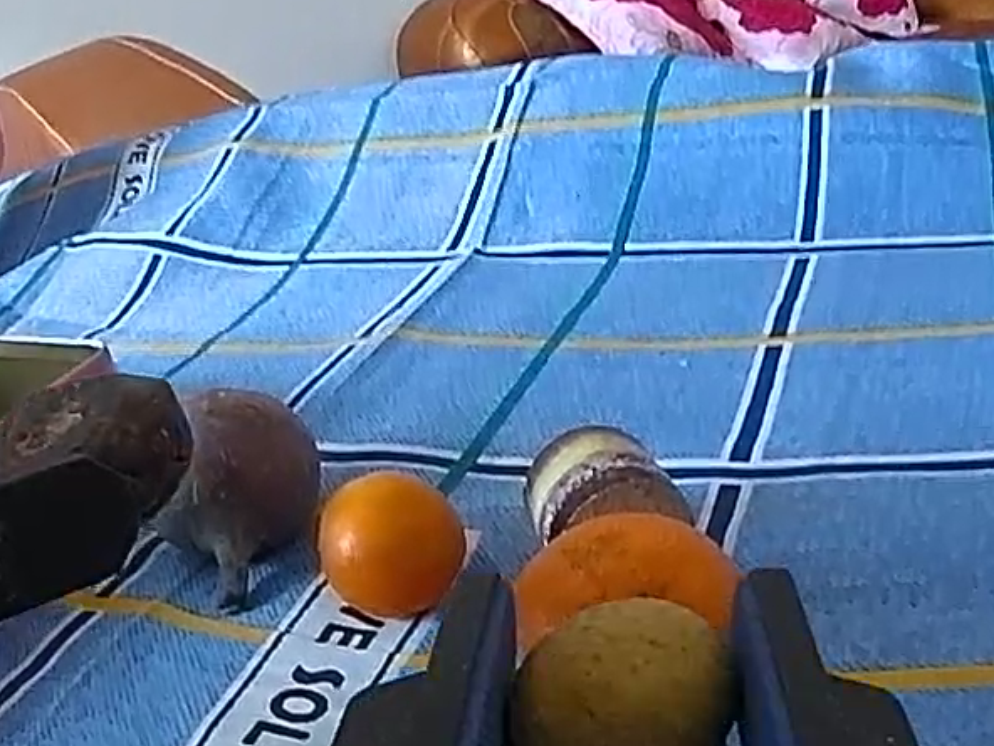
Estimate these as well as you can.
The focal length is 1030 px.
Left or right: which way does the yellow-brown round fruit near (x=623, y=696) travel to reach the larger orange near (x=392, y=536) in this shot?
=> left
Is the larger orange near (x=392, y=536) too wide for the fingers, given they open to 60 mm?
=> Nope
to bring the larger orange near (x=392, y=536) to the yellow-brown round fruit near (x=623, y=696), closer to camera or farther from camera?
=> closer
